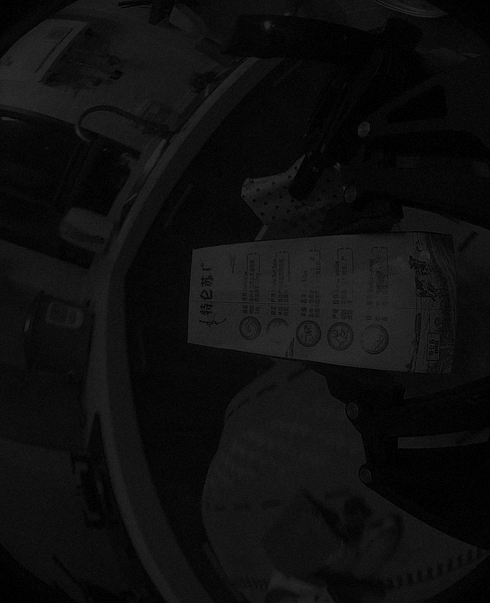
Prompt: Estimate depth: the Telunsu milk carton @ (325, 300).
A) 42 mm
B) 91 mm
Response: B)

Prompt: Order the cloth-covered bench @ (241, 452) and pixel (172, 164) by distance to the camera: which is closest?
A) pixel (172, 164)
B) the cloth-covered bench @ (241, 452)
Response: B)

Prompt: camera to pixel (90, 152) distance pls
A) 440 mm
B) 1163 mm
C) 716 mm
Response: C)

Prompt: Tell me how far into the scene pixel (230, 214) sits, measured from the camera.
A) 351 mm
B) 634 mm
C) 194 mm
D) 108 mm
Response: B)

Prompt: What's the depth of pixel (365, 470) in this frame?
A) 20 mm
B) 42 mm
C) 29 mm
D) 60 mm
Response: D)

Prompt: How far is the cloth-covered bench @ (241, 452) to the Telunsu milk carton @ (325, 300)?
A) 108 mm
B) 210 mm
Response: B)

